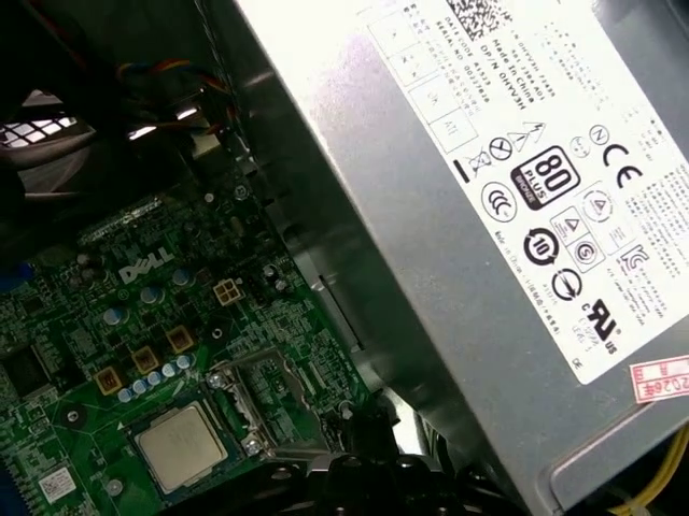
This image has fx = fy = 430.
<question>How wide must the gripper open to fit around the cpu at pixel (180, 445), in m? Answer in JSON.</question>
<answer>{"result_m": 0.033}</answer>
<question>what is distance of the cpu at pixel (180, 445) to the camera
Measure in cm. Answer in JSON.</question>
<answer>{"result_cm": 19.4}</answer>
